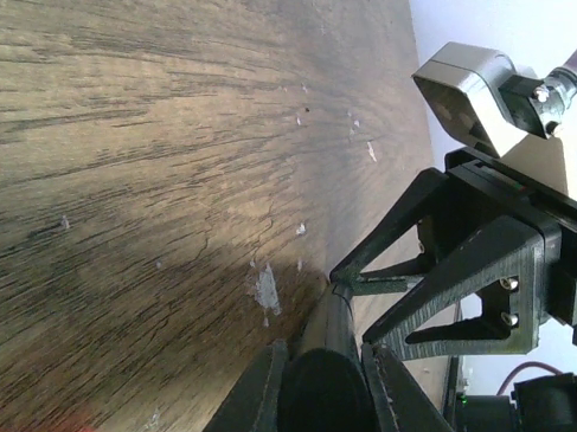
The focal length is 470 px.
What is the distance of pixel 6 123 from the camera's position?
8.8 cm

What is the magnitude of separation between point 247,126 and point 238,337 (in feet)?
0.25

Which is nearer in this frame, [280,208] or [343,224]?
[280,208]

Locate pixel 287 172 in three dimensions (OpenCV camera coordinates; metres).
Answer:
(0.000, -0.019, 0.201)

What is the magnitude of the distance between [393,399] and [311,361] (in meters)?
0.02

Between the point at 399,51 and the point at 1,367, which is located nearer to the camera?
the point at 1,367

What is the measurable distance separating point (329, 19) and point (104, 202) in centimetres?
23.1

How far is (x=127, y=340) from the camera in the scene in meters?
0.11

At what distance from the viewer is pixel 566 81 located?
0.16 metres

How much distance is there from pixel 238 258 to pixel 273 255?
0.03m

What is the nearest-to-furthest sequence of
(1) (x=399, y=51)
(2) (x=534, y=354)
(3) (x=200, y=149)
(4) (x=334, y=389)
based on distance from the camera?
(4) (x=334, y=389) → (3) (x=200, y=149) → (1) (x=399, y=51) → (2) (x=534, y=354)

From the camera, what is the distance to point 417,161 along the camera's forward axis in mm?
558

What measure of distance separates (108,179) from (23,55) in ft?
0.10

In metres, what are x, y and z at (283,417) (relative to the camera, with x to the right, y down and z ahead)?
(-0.001, 0.029, 0.068)

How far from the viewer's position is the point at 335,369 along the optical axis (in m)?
0.08

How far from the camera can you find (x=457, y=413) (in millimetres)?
512

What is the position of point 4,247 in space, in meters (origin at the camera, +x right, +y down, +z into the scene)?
(-0.050, 0.006, 0.085)

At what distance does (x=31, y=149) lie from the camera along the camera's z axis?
0.09m

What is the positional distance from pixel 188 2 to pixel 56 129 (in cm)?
7.3

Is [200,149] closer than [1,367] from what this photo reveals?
No

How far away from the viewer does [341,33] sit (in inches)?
12.27

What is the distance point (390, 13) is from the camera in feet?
1.70

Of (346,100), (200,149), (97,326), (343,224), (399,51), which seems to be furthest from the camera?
(399,51)
